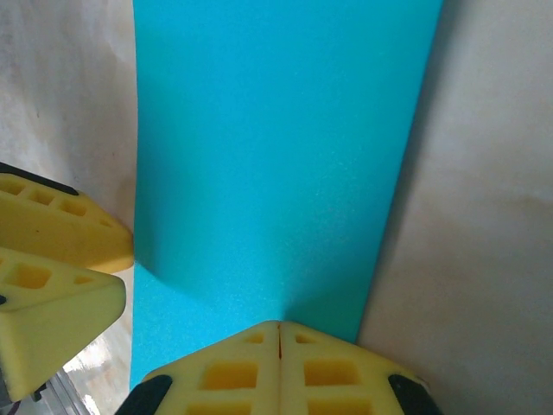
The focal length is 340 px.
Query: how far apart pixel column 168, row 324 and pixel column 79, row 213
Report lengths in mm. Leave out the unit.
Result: 61
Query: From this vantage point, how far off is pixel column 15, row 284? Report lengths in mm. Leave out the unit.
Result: 99
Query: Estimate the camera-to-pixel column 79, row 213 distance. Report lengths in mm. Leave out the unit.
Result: 144
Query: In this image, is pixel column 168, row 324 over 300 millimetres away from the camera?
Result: No.
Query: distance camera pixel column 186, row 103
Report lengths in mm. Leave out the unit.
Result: 103
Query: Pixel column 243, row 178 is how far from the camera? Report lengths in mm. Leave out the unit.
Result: 93
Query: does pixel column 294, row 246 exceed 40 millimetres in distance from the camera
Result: Yes.
